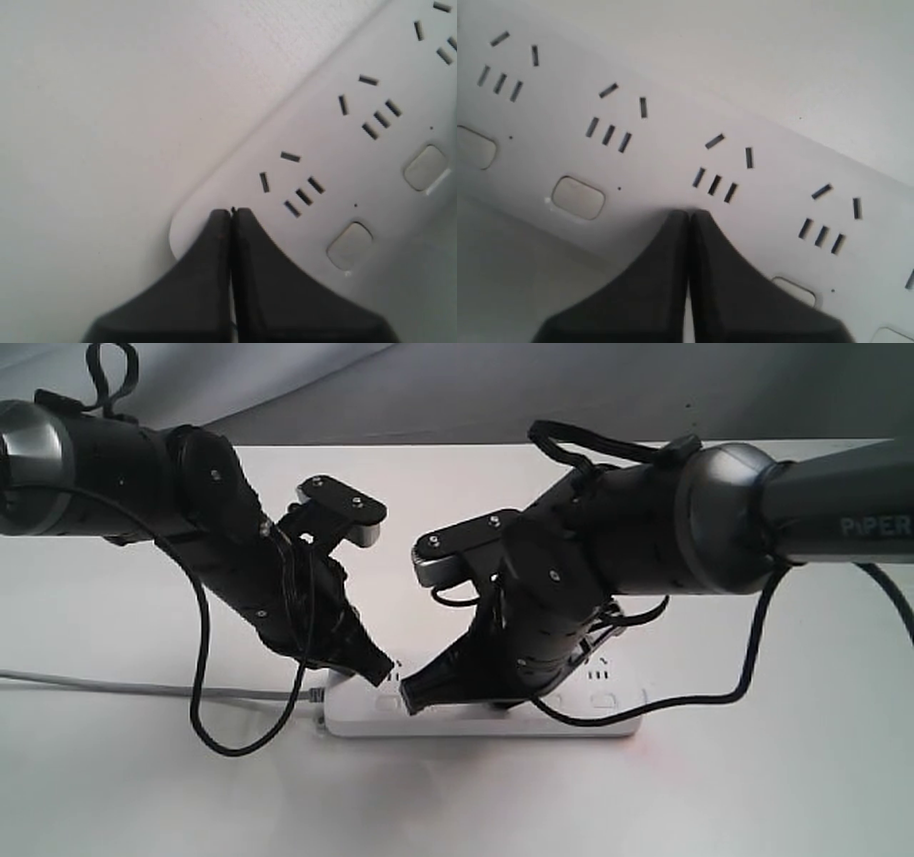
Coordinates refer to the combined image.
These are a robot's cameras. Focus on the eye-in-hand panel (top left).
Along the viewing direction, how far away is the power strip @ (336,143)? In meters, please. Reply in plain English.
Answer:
From the viewpoint of this photo, the power strip @ (336,143) is 0.131 meters away.
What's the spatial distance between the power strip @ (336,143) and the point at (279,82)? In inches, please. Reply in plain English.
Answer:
The 3D distance between the power strip @ (336,143) and the point at (279,82) comes to 1.4 inches.
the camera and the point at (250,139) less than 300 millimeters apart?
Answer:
Yep.
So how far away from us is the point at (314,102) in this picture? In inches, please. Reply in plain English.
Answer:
The estimated depth of the point at (314,102) from the camera is 5.2 inches.
